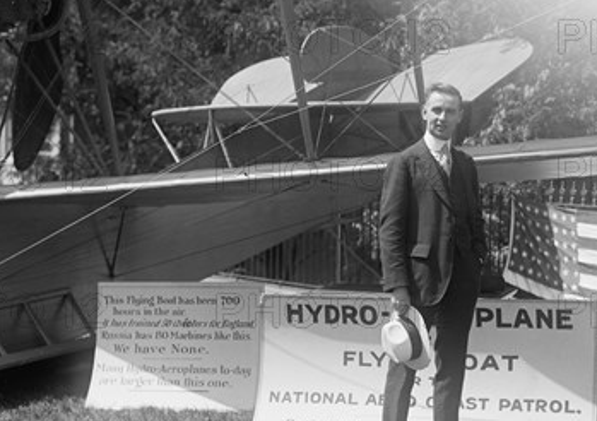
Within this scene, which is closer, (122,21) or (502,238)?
(502,238)

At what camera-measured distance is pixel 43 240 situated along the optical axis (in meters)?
8.95

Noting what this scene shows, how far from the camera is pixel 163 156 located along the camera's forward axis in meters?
17.6

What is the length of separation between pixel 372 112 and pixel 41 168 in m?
10.3

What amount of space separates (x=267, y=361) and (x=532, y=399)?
5.44ft

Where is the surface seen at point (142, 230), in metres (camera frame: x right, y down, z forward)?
(-1.37, 0.17, 10.22)

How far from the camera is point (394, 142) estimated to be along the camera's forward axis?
945cm

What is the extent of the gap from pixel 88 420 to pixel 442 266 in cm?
296

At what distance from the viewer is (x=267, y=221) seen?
10.5 metres

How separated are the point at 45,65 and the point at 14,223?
7.53ft

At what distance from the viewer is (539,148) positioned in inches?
276

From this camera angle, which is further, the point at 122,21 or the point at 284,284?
the point at 122,21

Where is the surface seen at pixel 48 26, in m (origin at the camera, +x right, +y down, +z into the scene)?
(-2.27, -1.68, 10.72)

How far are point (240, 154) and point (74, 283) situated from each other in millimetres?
1922

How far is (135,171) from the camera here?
16990 millimetres

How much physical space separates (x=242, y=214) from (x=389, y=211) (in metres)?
4.94

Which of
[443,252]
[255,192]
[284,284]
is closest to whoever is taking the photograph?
[443,252]

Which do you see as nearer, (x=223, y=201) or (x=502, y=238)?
(x=223, y=201)

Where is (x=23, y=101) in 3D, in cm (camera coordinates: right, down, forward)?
(-260, -103, 1113)

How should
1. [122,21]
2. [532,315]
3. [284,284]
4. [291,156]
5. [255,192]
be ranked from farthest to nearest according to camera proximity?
[122,21]
[284,284]
[291,156]
[255,192]
[532,315]

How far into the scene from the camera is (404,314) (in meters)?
5.55

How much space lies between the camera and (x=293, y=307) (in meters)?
7.18

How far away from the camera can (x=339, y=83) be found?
31.8ft
